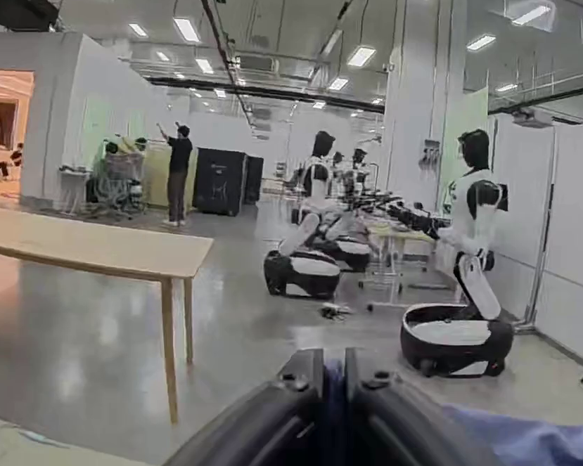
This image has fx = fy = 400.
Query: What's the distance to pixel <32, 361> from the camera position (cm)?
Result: 193.6 cm
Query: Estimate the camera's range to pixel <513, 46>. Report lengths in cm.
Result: 705.9 cm
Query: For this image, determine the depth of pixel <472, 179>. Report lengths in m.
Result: 2.209 m
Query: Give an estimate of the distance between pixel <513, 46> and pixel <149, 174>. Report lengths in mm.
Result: 8084 mm
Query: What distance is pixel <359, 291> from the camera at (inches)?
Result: 159.0 in
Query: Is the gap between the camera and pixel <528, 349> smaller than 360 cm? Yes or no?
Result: Yes
